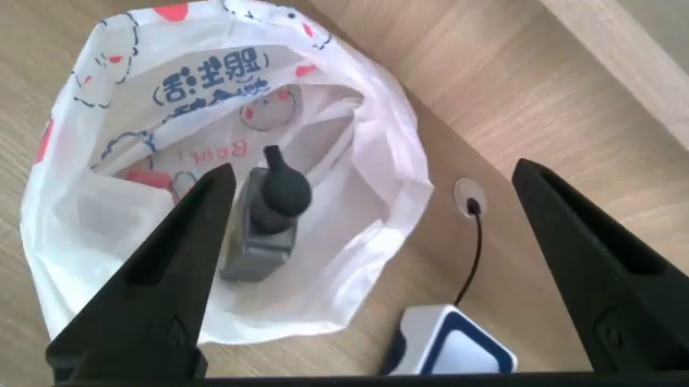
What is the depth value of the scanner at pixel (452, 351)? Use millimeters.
I'd say 304 mm.
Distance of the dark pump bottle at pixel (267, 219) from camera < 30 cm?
Yes
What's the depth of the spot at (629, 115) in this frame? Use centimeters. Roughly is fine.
About 38 cm.
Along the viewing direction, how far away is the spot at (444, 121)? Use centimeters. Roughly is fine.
50 cm.
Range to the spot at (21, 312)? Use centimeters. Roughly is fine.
Its depth is about 24 cm.
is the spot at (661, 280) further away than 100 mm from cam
No
